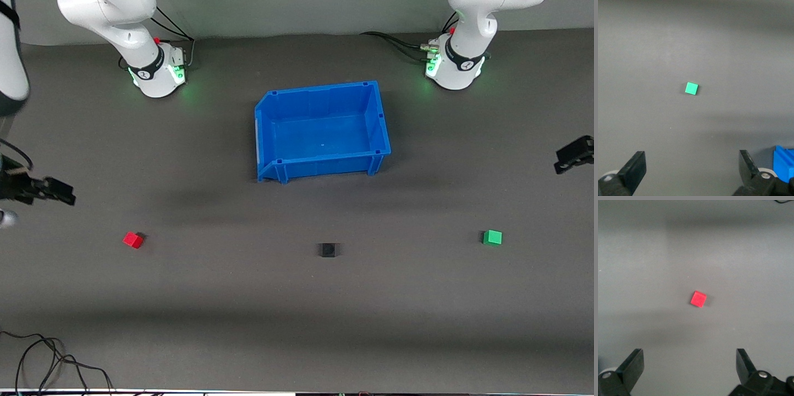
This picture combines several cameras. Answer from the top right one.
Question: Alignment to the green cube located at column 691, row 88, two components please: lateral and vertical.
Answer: 2.9 cm left, then 7.0 cm up.

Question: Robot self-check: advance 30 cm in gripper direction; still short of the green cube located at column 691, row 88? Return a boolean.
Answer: True

